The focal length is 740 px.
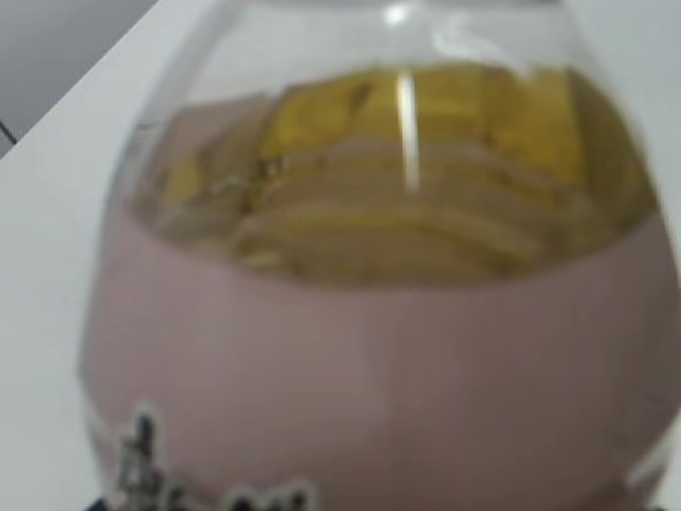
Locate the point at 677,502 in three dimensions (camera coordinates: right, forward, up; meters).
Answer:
(0.116, 0.254, -0.085)

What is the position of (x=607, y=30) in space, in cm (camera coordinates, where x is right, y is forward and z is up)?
(15.0, 42.0, 12.6)

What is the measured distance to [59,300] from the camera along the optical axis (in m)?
0.390

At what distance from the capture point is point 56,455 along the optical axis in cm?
33.0

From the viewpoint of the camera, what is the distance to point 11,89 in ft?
1.849

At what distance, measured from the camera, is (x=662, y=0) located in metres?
0.426

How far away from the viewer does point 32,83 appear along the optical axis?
22.57 inches

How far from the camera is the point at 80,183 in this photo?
442mm

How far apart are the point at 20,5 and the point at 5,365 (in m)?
0.300

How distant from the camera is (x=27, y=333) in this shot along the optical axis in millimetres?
381

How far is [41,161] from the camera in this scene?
46.6cm

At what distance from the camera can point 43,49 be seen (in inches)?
22.42

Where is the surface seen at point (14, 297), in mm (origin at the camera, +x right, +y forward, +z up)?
(-173, 399, -22)
